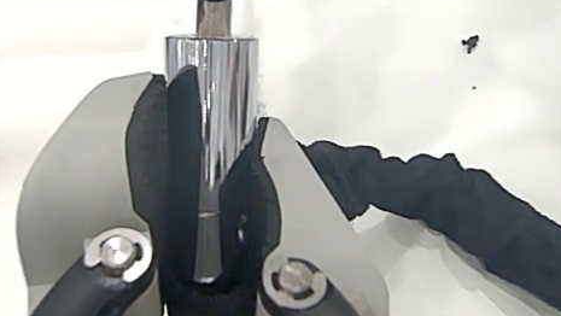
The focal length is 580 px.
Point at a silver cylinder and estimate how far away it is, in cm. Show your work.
Pixel: (211, 72)
Endpoints: (170, 143), (249, 141)
Size in the image = √((249 - 170)² + (143 - 141)²) = 79 px
True size ≈ 1.6 cm
Depth = focal length × true size / size in the image = 580 × 1.6 / 79 = 11.7 cm
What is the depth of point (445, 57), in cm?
30.0
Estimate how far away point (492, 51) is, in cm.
29.9
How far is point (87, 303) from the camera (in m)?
0.08
